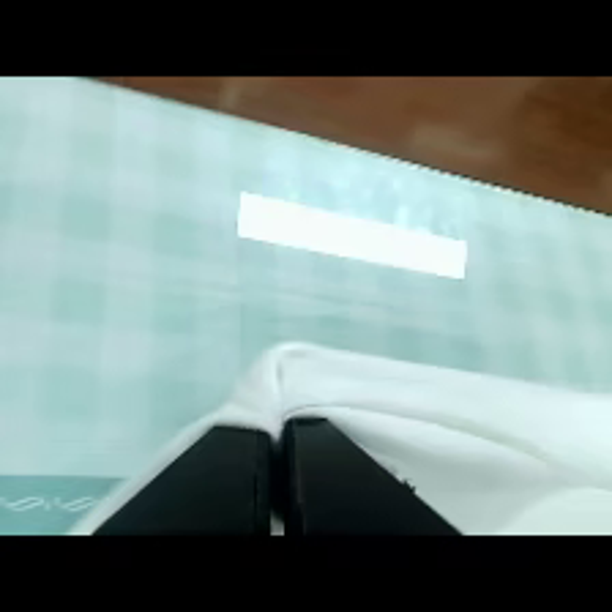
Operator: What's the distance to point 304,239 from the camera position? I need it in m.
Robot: 0.641 metres
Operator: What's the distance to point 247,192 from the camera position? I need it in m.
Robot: 0.636 metres
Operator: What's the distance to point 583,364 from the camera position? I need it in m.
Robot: 0.738 metres
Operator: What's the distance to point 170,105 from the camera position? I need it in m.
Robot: 0.647 metres
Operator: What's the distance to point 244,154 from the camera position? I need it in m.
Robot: 0.657 metres
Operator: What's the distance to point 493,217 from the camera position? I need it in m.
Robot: 0.782 metres
